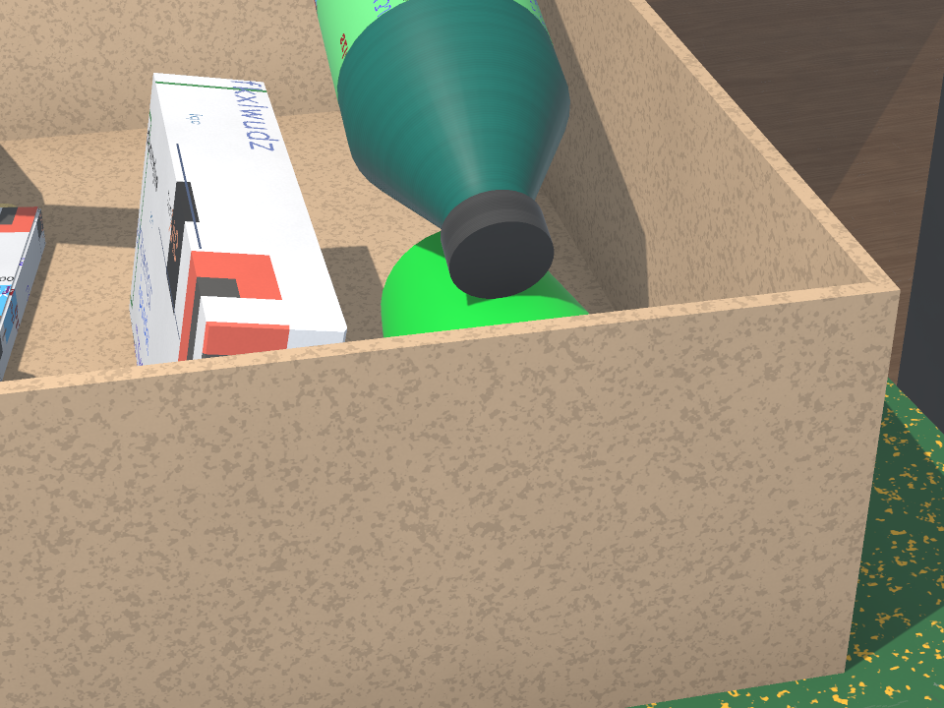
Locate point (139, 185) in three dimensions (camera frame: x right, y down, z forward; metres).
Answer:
(-0.136, -0.069, 0.742)

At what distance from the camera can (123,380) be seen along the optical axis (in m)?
0.396

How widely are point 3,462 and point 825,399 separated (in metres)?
0.196

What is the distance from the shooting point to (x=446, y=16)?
0.523 metres

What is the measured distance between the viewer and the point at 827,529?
1.530 ft

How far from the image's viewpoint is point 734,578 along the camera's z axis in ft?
1.534

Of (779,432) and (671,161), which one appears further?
(671,161)

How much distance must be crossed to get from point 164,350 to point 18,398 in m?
0.148

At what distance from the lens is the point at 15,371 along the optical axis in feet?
2.032

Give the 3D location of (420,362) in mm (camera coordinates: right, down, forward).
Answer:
(-12, 2, 412)

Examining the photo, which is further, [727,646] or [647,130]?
[647,130]

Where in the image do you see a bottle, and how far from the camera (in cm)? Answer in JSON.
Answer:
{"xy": [455, 123], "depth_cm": 51.2}

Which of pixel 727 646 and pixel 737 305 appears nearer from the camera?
pixel 737 305

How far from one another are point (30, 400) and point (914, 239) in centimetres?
196.3

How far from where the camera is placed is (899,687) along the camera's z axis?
0.490 meters

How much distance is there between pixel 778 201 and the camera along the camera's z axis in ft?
1.602

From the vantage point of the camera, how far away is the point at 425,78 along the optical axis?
0.516 metres

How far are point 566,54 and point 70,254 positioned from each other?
203 millimetres
